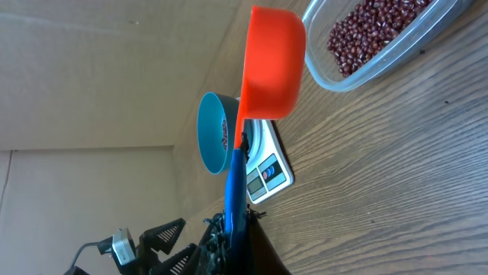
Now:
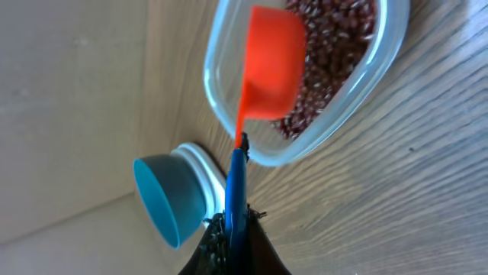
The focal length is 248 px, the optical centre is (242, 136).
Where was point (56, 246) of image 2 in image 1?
[100, 167]
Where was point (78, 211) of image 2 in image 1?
[126, 145]
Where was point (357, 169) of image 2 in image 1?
[397, 119]
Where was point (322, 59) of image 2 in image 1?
[396, 23]
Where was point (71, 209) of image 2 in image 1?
[121, 140]
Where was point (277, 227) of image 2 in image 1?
[310, 172]
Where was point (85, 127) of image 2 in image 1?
[165, 67]
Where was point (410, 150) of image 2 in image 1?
[445, 102]
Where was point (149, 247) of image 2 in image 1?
[171, 197]
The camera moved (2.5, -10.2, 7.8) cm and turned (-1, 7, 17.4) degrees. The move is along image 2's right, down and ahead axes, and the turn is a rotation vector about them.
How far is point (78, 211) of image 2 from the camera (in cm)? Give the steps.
In image 1: (126, 145)
Lens distortion: small
Corrected for the turn = (126, 145) rotated by (1, -7, -17.4) degrees = (95, 182)
Shift in y = 182 - 211 = -29 px
Pixels from centre = 182 - 136 = 46 px
Depth = (focal length * move down - pixels from centre * move ahead) / shift = (248 * (-10.2) - 46 * 7.8) / (-29) = (-2529.6 - 358.8) / (-29) = -2888.4 / (-29) = 99.6 cm
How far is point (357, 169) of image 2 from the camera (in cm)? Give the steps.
In image 1: (397, 119)
Lens distortion: small
Corrected for the turn = (397, 119) rotated by (1, -7, -17.4) degrees = (347, 77)
Shift in y = 77 - 169 = -92 px
Pixels from centre = 77 - 136 = -59 px
Depth = (focal length * move down - pixels from centre * move ahead) / shift = (248 * (-10.2) - (-59) * 7.8) / (-92) = (-2529.6 - (-460.2)) / (-92) = -2069.4 / (-92) = 22.5 cm
